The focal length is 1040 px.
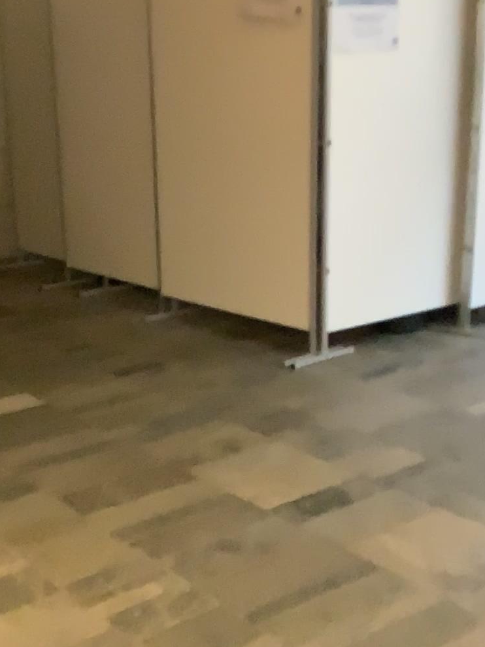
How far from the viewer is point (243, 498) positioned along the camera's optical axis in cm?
353

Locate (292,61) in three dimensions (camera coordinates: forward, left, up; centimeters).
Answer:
(492, -23, 122)

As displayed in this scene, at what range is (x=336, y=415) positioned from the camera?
4.29m

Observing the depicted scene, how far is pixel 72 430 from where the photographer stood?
165 inches

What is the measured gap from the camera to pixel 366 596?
2.86m

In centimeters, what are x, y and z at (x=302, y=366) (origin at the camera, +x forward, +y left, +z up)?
(493, -28, -20)

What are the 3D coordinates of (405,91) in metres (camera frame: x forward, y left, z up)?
(5.11, -0.78, 1.11)

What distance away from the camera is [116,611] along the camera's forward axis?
280 cm

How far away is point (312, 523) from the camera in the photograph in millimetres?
3325

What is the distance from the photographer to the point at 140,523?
3353 millimetres

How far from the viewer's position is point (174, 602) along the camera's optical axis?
2.85 metres

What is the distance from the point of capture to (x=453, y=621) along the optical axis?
2731 millimetres
